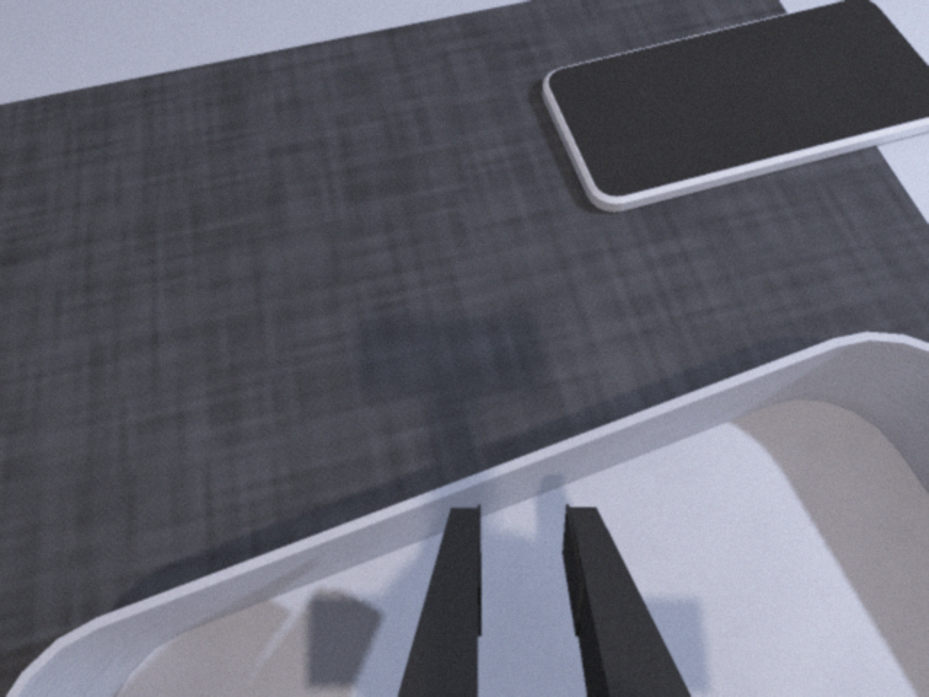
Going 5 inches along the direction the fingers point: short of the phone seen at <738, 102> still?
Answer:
Yes.
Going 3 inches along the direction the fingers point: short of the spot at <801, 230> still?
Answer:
Yes.
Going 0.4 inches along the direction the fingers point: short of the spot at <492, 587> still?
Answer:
Yes.
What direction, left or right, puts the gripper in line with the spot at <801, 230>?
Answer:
Looks like right.
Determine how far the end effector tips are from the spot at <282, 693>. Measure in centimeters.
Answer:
It's 9.7 centimeters.
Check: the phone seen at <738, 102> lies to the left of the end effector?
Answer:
No.
